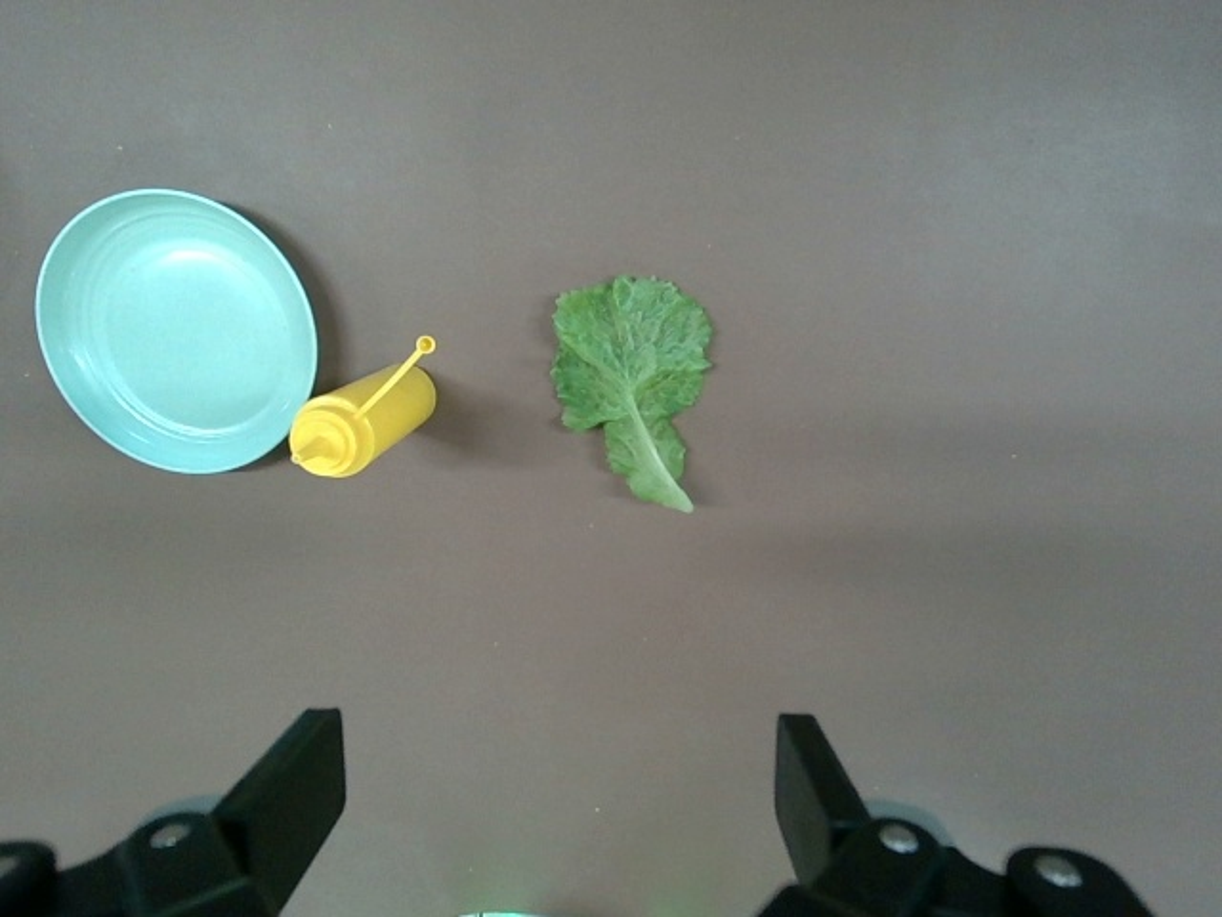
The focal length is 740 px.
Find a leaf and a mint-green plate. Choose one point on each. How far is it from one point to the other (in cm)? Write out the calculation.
Leaf: at (631, 363), depth ~ 51.8 cm
Mint-green plate: at (176, 323), depth ~ 53.2 cm
Offset in the image plane ~ 33.1 cm
Depth offset = 53.2 - 51.8 = 1.4 cm
Total distance = sqrt(offset in the image plane**2 + depth offset**2) = sqrt(33.1**2 + 1.4**2) = 33.1 cm
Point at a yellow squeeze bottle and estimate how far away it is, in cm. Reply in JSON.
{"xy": [350, 425], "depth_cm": 40.2}
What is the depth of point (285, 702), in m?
0.618
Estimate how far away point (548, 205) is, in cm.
50.9
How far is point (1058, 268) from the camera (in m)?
0.510
